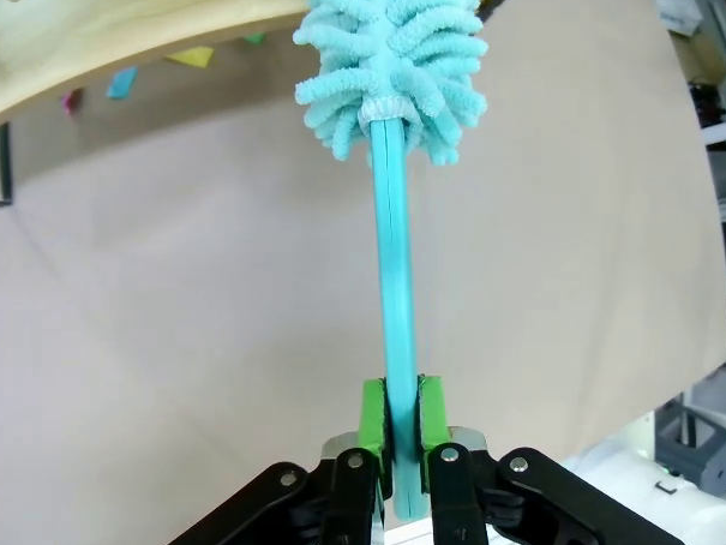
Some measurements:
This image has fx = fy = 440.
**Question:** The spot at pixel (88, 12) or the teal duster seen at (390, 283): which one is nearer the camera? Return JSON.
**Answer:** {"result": "teal duster seen at (390, 283)"}

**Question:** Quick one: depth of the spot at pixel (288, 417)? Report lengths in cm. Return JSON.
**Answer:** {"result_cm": 36.1}

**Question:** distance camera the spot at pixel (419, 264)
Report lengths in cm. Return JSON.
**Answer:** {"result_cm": 37.6}

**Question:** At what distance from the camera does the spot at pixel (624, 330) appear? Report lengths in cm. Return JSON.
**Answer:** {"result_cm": 42.2}

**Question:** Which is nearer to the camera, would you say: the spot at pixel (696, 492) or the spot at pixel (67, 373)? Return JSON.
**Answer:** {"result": "spot at pixel (67, 373)"}

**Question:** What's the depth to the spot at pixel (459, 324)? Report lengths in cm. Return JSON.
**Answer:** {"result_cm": 38.5}

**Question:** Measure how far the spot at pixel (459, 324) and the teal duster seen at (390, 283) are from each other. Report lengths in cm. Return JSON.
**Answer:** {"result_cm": 26.9}

